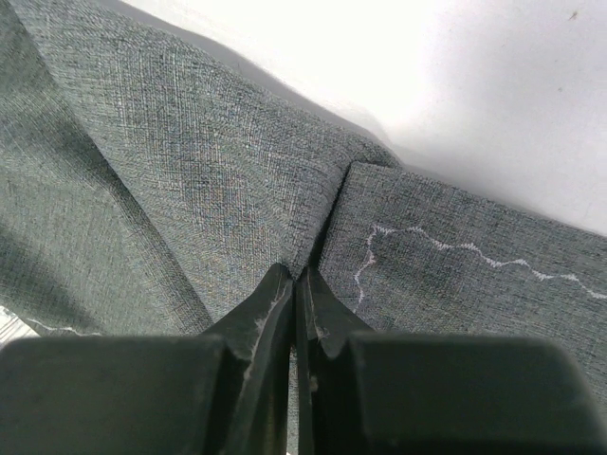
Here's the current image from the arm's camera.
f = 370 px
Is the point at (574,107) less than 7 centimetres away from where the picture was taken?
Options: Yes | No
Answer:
No
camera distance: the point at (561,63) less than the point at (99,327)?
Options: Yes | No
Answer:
Yes
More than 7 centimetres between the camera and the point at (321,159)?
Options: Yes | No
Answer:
Yes
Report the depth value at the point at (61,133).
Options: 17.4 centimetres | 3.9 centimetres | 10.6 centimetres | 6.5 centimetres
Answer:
17.4 centimetres
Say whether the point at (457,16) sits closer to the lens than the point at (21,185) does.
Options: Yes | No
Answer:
Yes
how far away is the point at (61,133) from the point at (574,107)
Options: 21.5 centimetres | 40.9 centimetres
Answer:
21.5 centimetres
